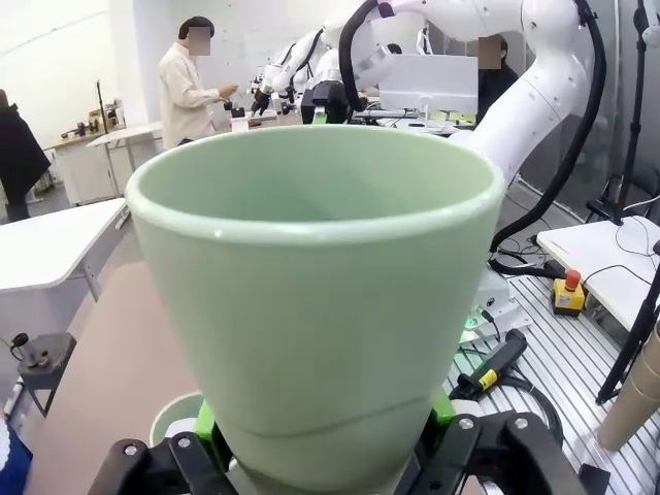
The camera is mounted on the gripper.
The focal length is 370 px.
**what is distance between pixel (547, 108) and pixel (80, 339)
In m, please.**
0.936

**what is distance between pixel (481, 380) and pixel (593, 409)
In m, please.**
0.250

**what is distance between pixel (596, 192) and pixel (612, 99)
In m, please.**
0.816

**What distance is pixel (612, 99) from the camera at (m)?**
2.060

